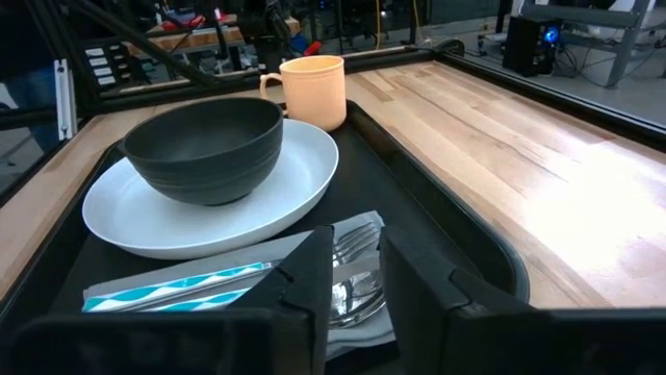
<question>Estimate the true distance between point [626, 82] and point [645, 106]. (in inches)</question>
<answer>20.4 inches.</answer>
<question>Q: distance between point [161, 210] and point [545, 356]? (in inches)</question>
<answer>14.2 inches.</answer>
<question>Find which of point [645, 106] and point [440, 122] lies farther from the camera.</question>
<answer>Point [645, 106].</answer>
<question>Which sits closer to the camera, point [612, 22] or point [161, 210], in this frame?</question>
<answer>Point [161, 210].</answer>
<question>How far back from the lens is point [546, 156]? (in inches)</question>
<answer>14.7 inches.</answer>
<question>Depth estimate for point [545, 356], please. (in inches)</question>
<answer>1.5 inches.</answer>
